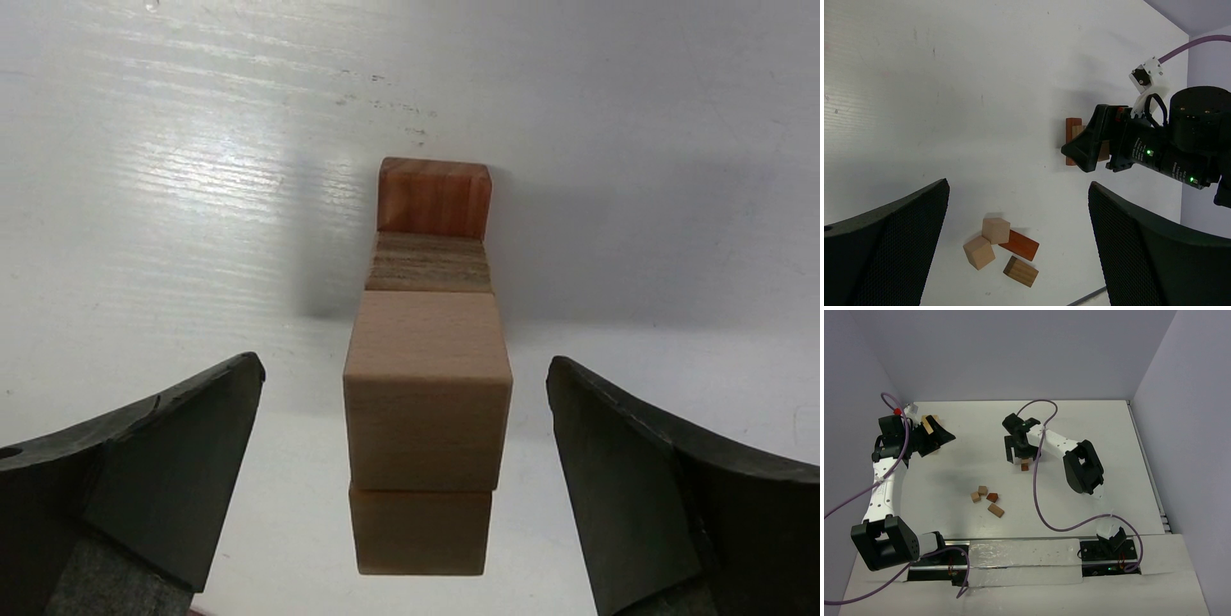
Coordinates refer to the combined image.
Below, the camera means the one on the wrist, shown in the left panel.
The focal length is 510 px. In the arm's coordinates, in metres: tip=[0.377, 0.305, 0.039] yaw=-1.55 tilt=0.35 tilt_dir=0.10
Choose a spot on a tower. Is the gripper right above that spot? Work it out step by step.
Tower: at (425, 386)
Going straight down, the gripper lands at: (402, 368)
Error right in the picture ≈ 0.009 m
Error up in the picture ≈ 0.036 m, after correcting for the viewing angle (in raw pixels, the point is below the landing spot)
Picture right, in the arm's axes = (cos(yaw), sin(yaw)) = (cos(-1.55), sin(-1.55)) = (0.021, -1.000)
Picture up, in the arm's axes = (-sin(yaw), cos(yaw)) = (1.000, 0.021)
Move = error right × picture right + error up × picture up = 0.009 × (0.021, -1.000) + 0.036 × (1.000, 0.021) = (0.036, -0.008) m
New position = tip + move = (0.377, 0.305) + (0.036, -0.008) = (0.413, 0.297) m
Length of the move = √(0.036² + (-0.008)²) = 0.037 m
Lined up (within 0.02 m)? 0.037 ≥ 0.02, so no
